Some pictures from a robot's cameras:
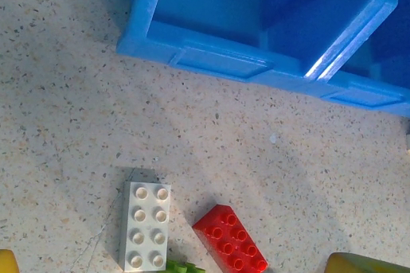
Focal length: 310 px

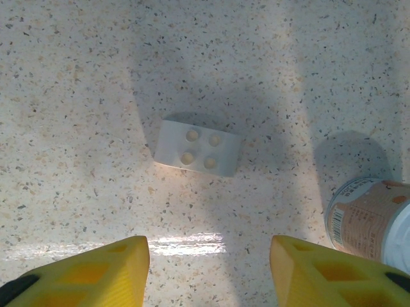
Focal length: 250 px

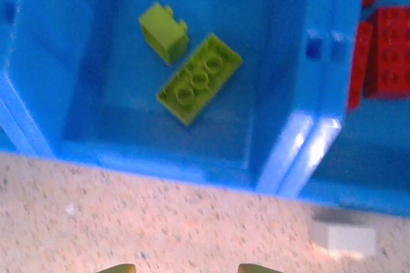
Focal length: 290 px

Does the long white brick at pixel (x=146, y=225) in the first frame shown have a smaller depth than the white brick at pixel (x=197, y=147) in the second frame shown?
no
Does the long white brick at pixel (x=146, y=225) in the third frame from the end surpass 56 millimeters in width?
no
